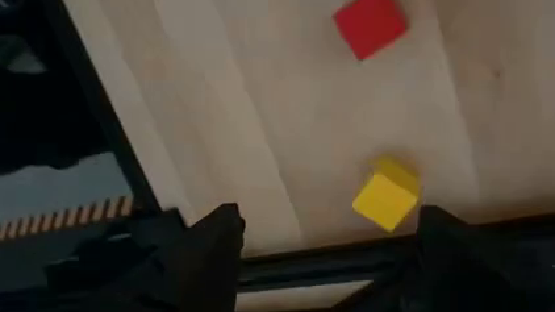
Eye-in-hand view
Q: What's the depth of the spot at pixel (509, 174) in this frame?
A: 396 millimetres
B: 253 millimetres
C: 162 millimetres
A: B
Q: What is the true 3D distance from the spot at pixel (245, 296) to the spot at pixel (510, 7)?
A: 387 millimetres
B: 276 millimetres
A: B
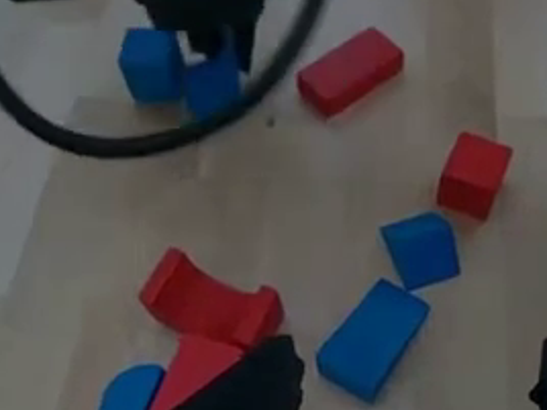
Q: What's the depth of the spot at pixel (276, 225) in this frame?
A: 366 millimetres
B: 536 millimetres
C: 250 millimetres
A: A
Q: What is the true 3D distance from the spot at pixel (460, 341) to the spot at pixel (276, 225)?
A: 24 millimetres
B: 11 millimetres
C: 53 millimetres
D: 117 millimetres
A: D
